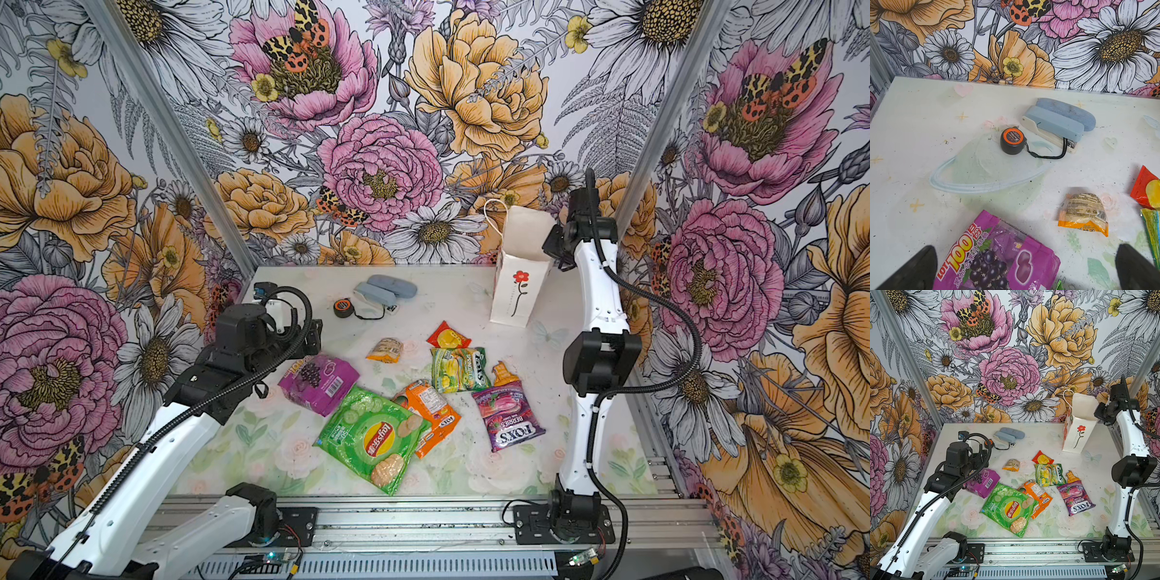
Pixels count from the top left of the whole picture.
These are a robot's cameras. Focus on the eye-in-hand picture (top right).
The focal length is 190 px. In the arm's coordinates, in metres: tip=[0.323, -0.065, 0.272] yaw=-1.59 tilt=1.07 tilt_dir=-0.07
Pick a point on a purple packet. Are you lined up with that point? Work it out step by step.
Purple packet: at (999, 271)
Where the gripper would land if lowered straight down: (1011, 276)
Gap right in the picture ≈ -0.017 m
Gap up in the picture ≈ 0.006 m
Picture right, in the arm's axes = (cos(yaw), sin(yaw)) = (cos(-1.59), sin(-1.59)) = (-0.019, -1.000)
Picture up, in the arm's axes = (-sin(yaw), cos(yaw)) = (1.000, -0.019)
Move = gap right * picture right + gap up * picture up = -0.017 * (-0.019, -1.000) + 0.006 * (1.000, -0.019) = (0.006, 0.017) m
Target = tip + move = (0.323, -0.065) + (0.006, 0.017) = (0.329, -0.048) m
Distance to move = sqrt(0.006^2 + 0.017^2) = 0.018 m
Lined up (within 0.02 m)? 0.018 < 0.02, so yes
